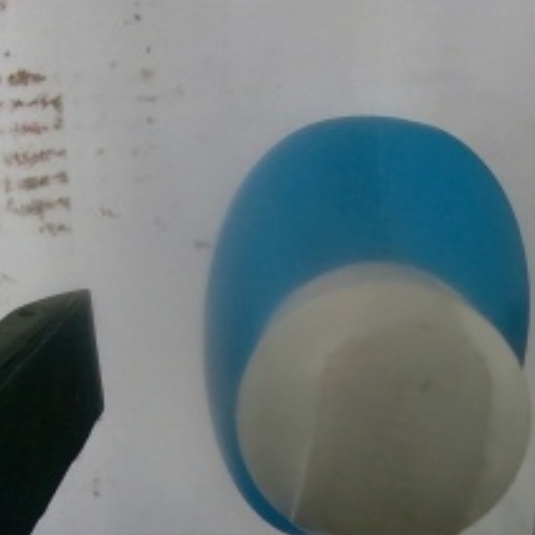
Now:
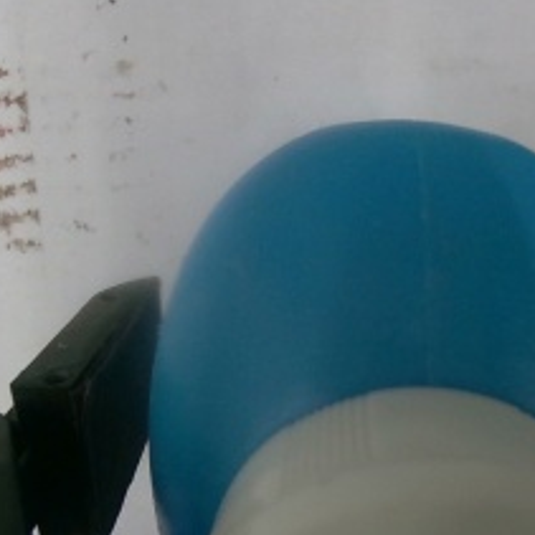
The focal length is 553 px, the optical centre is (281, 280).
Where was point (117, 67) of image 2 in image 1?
[141, 74]
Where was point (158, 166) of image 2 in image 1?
[175, 160]
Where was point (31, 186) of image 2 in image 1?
[63, 177]
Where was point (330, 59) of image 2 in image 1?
[325, 69]
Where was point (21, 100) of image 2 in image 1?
[56, 102]
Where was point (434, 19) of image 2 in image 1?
[415, 36]
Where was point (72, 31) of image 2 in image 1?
[102, 43]
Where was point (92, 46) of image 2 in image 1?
[119, 56]
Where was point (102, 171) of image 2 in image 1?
[126, 164]
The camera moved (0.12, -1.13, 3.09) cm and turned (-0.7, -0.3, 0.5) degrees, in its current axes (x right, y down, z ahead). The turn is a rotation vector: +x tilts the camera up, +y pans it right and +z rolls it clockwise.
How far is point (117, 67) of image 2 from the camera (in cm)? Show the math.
Same point in image 1: (141, 74)
Lens distortion: small
Corrected for the turn = (141, 74) rotated by (0.7, 0.3, -0.5) degrees = (142, 68)
Parallax in x = 142 - 117 = 25 px
Pixels from centre = 142 - 281 = -139 px
Depth = (focal length × move right - pixels from centre × move ahead) / parallax = (553 × 0.12 - (-139) × 3.09) / 25 = (66.36 - (-429.51)) / 25 = 495.87 / 25 = 19.8 cm
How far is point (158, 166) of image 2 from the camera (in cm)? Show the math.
Same point in image 1: (175, 160)
Lens distortion: small
Corrected for the turn = (175, 160) rotated by (0.7, 0.3, -0.5) degrees = (177, 154)
Parallax in x = 177 - 158 = 19 px
Pixels from centre = 177 - 281 = -104 px
Depth = (focal length × move right - pixels from centre × move ahead) / parallax = (553 × 0.12 - (-104) × 3.09) / 19 = (66.36 - (-321.36)) / 19 = 387.72 / 19 = 20.4 cm
